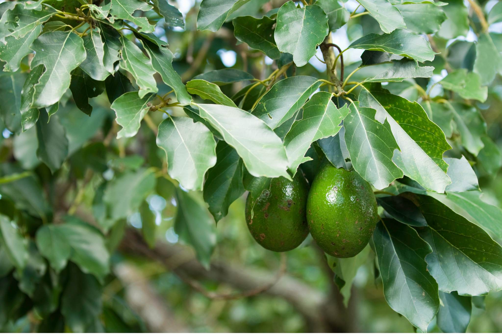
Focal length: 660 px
Input: Let me know the depth of the green leaf at column 411, row 139. Tell me briefly.
Output: The depth is 793mm.
Input: Find the true width of the green leaf at column 411, row 139. Tell me briefly.
Output: My estimate is 64mm.
Input: What width must the gripper clear to close on the avocado at column 341, row 211? Tell me briefly.
Output: Close to 84mm.
Input: What's the straight distance from the green leaf at column 411, row 139 over to the avocado at column 341, row 211? Tell me briefly.
Output: About 121mm, straight-line.
Input: How long is the green leaf at column 411, row 139 from one end to the other? Tell me briefly.
Output: 149mm, roughly.
Input: depth from camera for the avocado at column 341, row 211
Tell me briefly.
Output: Close to 789mm.
